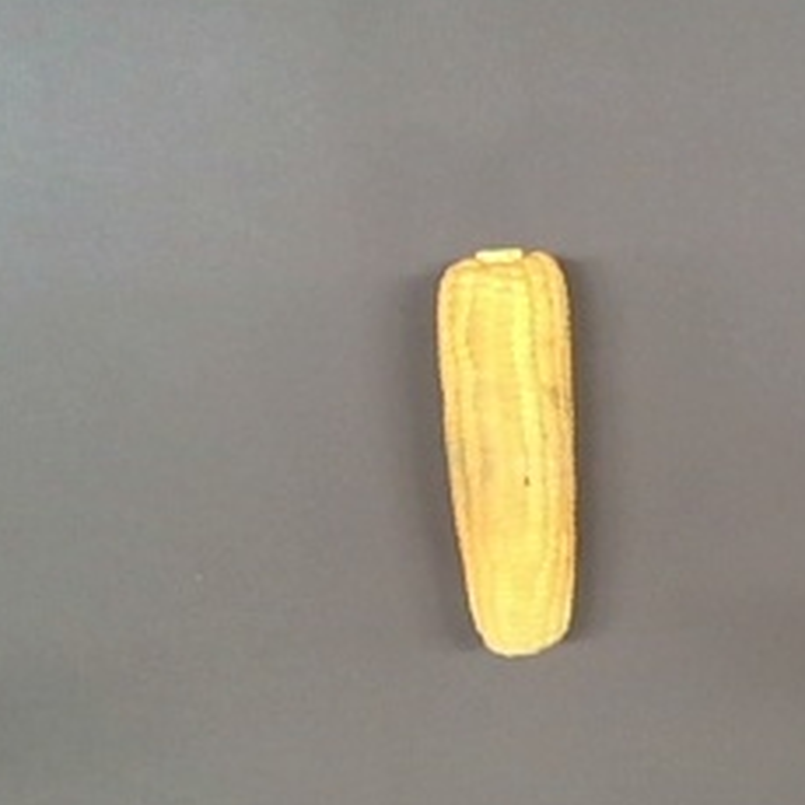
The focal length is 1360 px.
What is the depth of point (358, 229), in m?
0.53
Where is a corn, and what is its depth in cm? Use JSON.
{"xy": [502, 306], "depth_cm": 49.4}
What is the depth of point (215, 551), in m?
0.55
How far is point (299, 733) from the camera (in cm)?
56.6
